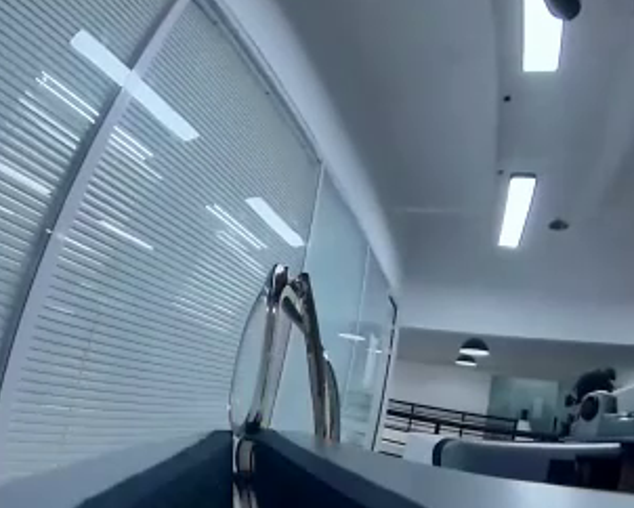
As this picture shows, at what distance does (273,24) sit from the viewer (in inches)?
51.32

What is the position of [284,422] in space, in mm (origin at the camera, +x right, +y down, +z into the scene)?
(-130, 811, 1398)

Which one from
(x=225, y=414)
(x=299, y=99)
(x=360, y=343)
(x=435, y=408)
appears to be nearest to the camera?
(x=225, y=414)

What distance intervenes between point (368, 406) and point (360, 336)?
96.2cm

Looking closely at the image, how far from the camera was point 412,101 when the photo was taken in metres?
2.515

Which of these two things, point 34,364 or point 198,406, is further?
point 198,406

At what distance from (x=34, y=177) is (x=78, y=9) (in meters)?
0.439

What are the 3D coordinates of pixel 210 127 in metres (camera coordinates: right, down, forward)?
(-0.328, -0.419, 0.953)

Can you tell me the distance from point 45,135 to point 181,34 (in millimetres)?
572

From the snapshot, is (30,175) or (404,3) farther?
(404,3)

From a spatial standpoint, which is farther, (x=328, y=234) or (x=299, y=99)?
(x=328, y=234)

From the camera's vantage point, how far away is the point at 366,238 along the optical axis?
255.1 cm

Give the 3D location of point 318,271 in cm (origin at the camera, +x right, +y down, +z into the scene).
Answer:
(0.8, 9.5, 171.1)

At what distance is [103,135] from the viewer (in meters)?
0.597

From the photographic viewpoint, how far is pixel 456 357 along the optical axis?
525.5 centimetres

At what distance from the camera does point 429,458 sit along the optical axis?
157.9 centimetres

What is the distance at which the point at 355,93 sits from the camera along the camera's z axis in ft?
7.631

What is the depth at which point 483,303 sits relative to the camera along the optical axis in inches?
153.69

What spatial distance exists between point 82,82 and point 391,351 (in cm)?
388.9

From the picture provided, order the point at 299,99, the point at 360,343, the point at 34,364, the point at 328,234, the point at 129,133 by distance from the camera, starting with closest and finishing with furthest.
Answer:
the point at 34,364 < the point at 129,133 < the point at 299,99 < the point at 328,234 < the point at 360,343

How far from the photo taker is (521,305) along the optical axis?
3757mm

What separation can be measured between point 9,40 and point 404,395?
6.135 meters

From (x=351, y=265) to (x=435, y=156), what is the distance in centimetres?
152.2
